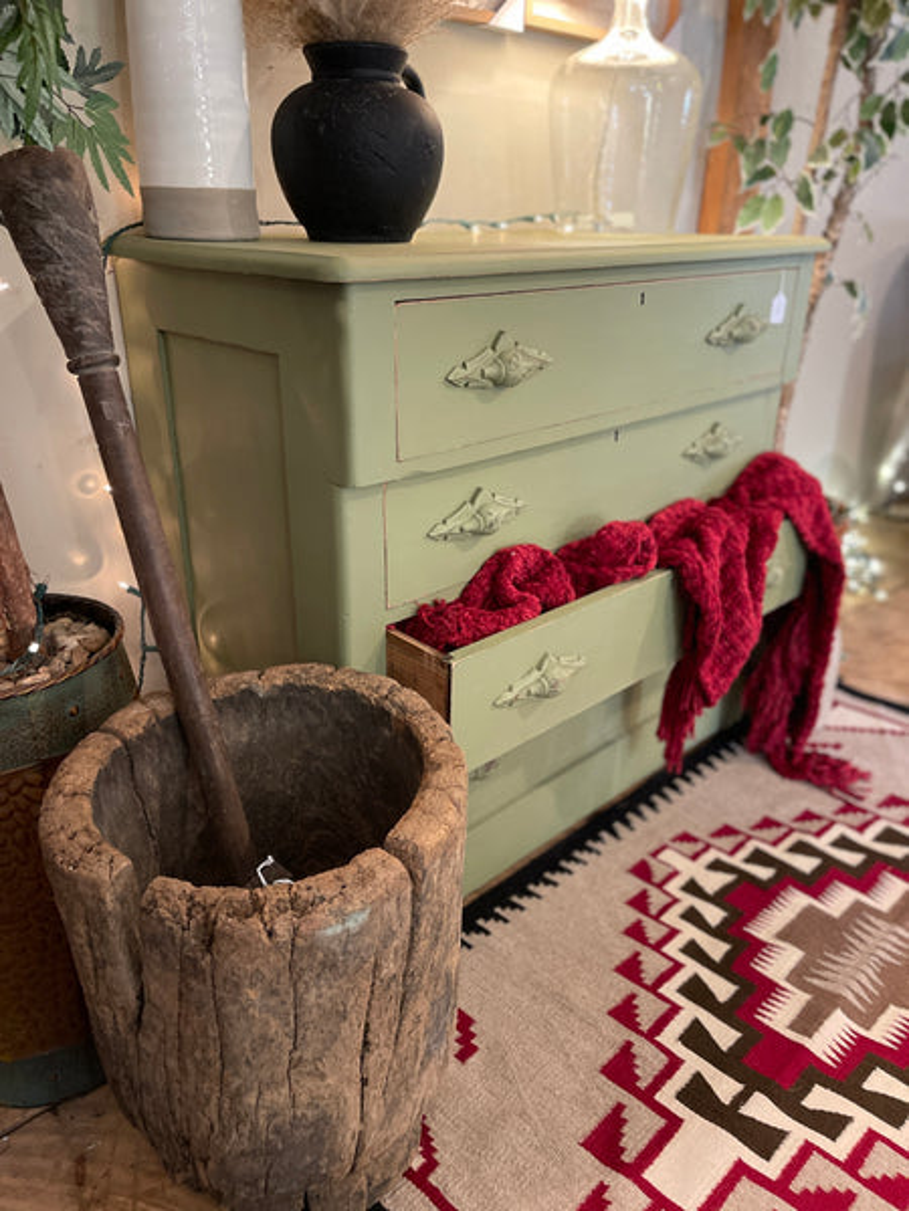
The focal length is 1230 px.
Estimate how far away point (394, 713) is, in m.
1.536
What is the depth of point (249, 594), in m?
1.812
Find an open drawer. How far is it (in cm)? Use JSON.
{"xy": [560, 656], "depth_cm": 175.4}
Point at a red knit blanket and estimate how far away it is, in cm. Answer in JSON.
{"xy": [712, 606], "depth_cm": 192.6}
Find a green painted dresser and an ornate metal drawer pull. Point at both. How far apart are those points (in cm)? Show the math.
Green painted dresser: pixel (455, 463), depth ≈ 165.2 cm
Ornate metal drawer pull: pixel (497, 366), depth ≈ 165.4 cm
Gap in the image plane ≈ 14.3 cm
Depth gap = 165.4 - 165.2 = 0.2 cm
Total distance = √(gap in the image plane² + depth gap²) = √(14.3² + 0.2²) = 14.3 cm
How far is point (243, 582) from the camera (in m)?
1.817
